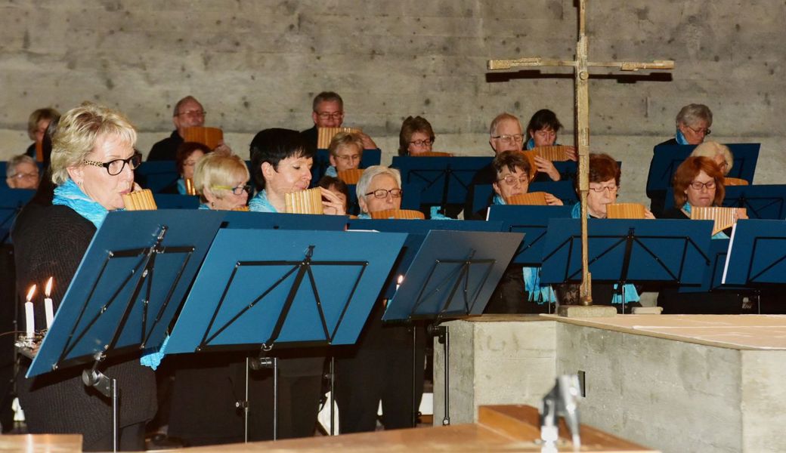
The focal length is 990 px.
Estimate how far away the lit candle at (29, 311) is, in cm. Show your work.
Opposite edges: (30, 286), (29, 338)
True size ≈ 14.2 cm
Size in the image = √((30 − 29)² + (338 − 286)²) = 52 px
Depth = focal length × true size ÷ size in the image = 990 × 14.2 ÷ 52 = 270.3 cm
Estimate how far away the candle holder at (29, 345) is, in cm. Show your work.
Opposite edges: (14, 344), (41, 344)
True size ≈ 7.3 cm
Size in the image = 41 − 14 = 27 px
Depth = focal length × true size ÷ size in the image = 990 × 7.3 ÷ 27 = 267.7 cm
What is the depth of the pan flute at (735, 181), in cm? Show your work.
Opposite edges: (724, 181), (748, 181)
True size ≈ 17.4 cm
Size in the image = 748 − 724 = 24 px
Depth = focal length × true size ÷ size in the image = 990 × 17.4 ÷ 24 = 717.8 cm
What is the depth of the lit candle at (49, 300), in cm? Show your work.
Opposite edges: (48, 278), (49, 327)
True size ≈ 13.5 cm
Size in the image = √((49 − 48)² + (327 − 278)²) = 49 px
Depth = focal length × true size ÷ size in the image = 990 × 13.5 ÷ 49 = 272.8 cm
